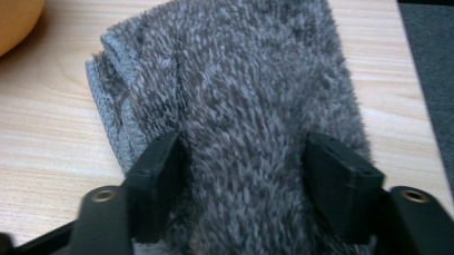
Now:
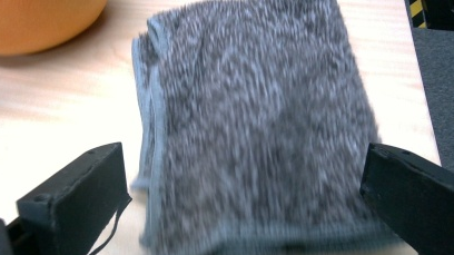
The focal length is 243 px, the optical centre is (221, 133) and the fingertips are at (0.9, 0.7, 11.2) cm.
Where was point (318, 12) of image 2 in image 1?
[308, 16]
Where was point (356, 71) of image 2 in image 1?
[351, 92]
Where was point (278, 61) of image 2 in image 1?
[274, 83]
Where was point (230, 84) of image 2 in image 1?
[216, 120]
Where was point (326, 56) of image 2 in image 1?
[318, 73]
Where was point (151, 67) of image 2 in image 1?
[119, 98]
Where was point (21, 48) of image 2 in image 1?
out of view
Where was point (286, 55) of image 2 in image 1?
[280, 73]
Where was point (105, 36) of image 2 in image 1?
[47, 49]
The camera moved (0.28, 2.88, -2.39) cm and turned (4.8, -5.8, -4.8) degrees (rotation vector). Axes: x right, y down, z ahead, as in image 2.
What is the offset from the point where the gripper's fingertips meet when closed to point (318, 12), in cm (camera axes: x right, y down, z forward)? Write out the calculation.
Same point in image 1: (308, 16)
Lens distortion: small
Corrected for the turn = (308, 16) rotated by (-4.8, 5.8, 4.8) degrees = (342, 44)
Parallax in y = 44 - 12 = 32 px
Pixels from centre = 44 - 133 = -89 px
Depth = (focal length * move down - pixels from centre * move ahead) / parallax = (243 * 2.88 - (-89) * (-2.39)) / 32 = (699.84 - 212.71) / 32 = 487.13 / 32 = 15.2 cm
Right of the camera = (x - centre x) * depth / focal length = (318 - 221) * 15.2 / 243 = 6.1 cm
Down from the camera = (y - centre y) * depth / focal length = (12 - 133) * 15.2 / 243 = -7.6 cm
From the fingertips = (right, down, depth) - fingertips = (6.1, -7.6, 15.2) - (0.9, 0.7, 11.2) = (5.2, -8.3, 4.0) cm
Between the fingers? no
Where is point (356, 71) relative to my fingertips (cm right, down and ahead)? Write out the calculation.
Same point in image 1: (351, 92)
Lens distortion: small
Corrected for the turn = (351, 92) rotated by (-4.8, 5.8, 4.8) degrees = (386, 123)
Parallax in y = 123 - 71 = 52 px
Pixels from centre = 123 - 133 = -10 px
Depth = (focal length * move down - pixels from centre * move ahead) / parallax = (243 * 2.88 - (-10) * (-2.39)) / 52 = (699.84 - 23.9) / 52 = 675.94 / 52 = 13.0 cm
Right of the camera = (x - centre x) * depth / focal length = (356 - 221) * 13.0 / 243 = 7.2 cm
Down from the camera = (y - centre y) * depth / focal length = (71 - 133) * 13.0 / 243 = -3.3 cm
From the fingertips = (right, down, depth) - fingertips = (7.2, -3.3, 13.0) - (0.9, 0.7, 11.2) = (6.3, -4.0, 1.8) cm
Between the fingers? no
